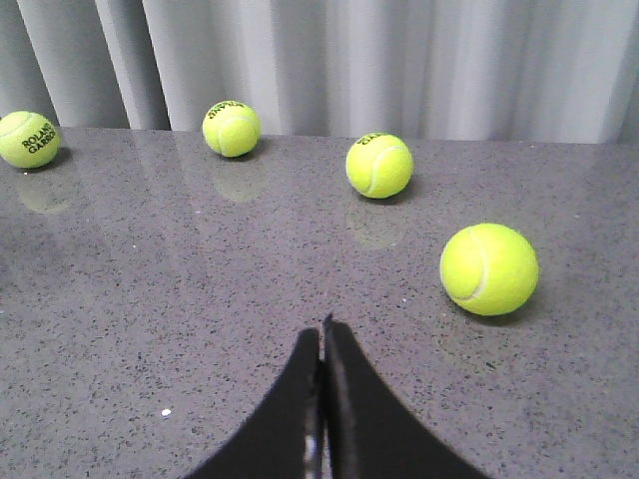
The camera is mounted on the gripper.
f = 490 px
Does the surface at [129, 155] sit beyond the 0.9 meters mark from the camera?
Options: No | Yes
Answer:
No
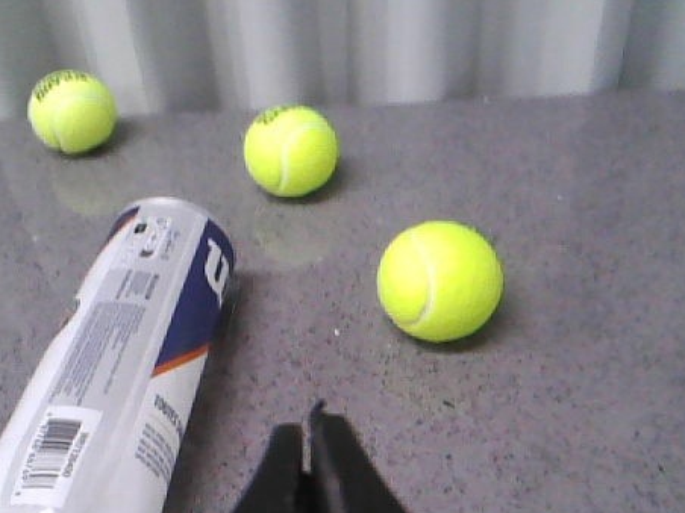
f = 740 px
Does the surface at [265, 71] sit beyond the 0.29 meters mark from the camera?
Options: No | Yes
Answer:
Yes
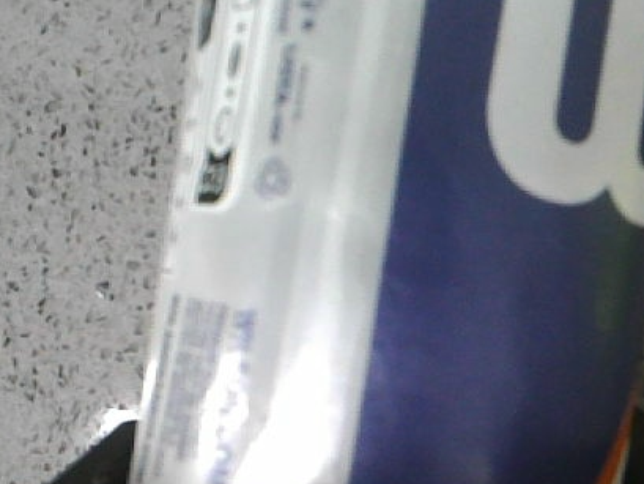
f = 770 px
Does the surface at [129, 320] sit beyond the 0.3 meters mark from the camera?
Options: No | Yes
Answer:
No
